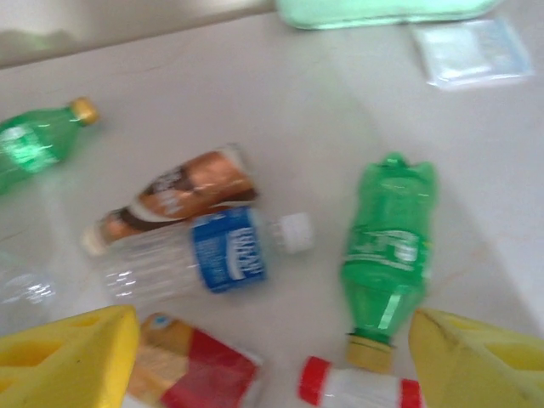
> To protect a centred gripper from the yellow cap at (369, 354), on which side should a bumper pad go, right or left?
right
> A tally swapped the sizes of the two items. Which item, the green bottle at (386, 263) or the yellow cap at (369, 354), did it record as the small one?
the green bottle
